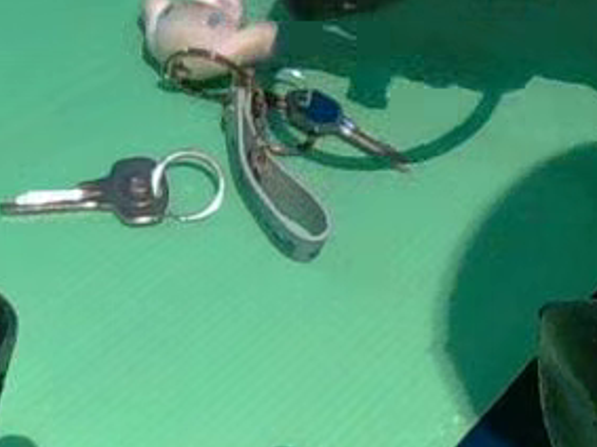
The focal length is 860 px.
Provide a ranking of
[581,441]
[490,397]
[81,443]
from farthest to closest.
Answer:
[490,397] > [81,443] > [581,441]

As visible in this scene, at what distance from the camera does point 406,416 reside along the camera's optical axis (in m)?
0.242

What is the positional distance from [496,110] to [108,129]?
0.140 meters

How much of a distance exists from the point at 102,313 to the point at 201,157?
6.5cm

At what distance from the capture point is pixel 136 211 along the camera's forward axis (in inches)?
10.08

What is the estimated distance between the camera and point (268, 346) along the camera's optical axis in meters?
0.244

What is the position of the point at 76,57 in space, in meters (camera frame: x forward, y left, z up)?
(0.291, 0.077, 0.057)

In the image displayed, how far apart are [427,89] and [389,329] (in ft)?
0.338

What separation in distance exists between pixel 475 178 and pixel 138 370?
0.444 feet

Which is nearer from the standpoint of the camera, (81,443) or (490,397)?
(81,443)

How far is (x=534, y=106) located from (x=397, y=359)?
0.406 ft

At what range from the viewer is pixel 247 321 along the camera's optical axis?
0.808ft

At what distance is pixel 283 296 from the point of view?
25.4 centimetres

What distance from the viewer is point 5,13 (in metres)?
0.296

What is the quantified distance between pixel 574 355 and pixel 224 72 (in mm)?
208

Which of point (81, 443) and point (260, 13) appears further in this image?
point (260, 13)

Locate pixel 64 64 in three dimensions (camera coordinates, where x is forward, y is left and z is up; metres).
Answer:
(0.288, 0.080, 0.054)

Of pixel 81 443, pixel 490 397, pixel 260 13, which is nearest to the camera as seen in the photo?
pixel 81 443

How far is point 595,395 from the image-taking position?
0.093m

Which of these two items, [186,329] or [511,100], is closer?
[186,329]

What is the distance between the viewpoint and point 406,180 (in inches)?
11.45

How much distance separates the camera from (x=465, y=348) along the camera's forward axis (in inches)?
10.20

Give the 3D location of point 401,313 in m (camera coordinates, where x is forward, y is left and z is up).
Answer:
(0.261, -0.030, -0.027)
